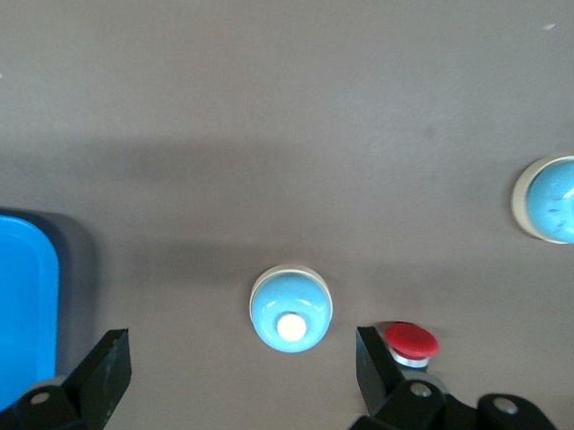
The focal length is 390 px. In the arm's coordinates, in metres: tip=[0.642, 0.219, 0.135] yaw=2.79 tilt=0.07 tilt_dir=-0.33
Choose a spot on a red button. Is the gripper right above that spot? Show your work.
Red button: pixel (412, 341)
Spot straight below the gripper: (264, 250)
Gap right in the image ≈ 0.109 m
Gap up in the image ≈ -0.063 m
Image right, in the arm's axes = (cos(yaw), sin(yaw)) = (cos(2.79), sin(2.79)) = (-0.939, 0.344)
Image up, in the arm's axes = (-sin(yaw), cos(yaw)) = (-0.344, -0.939)
Move = gap right * image right + gap up * image up = 0.109 * (-0.939, 0.344) + (-0.063) * (-0.344, -0.939) = (-0.081, 0.097) m
Target = tip + move = (0.642, 0.219) + (-0.081, 0.097) = (0.561, 0.316) m
Length of the move = sqrt((-0.081)^2 + 0.097^2) = 0.126 m
Lined up (within 0.02 m)? 0.126 >= 0.02, so no
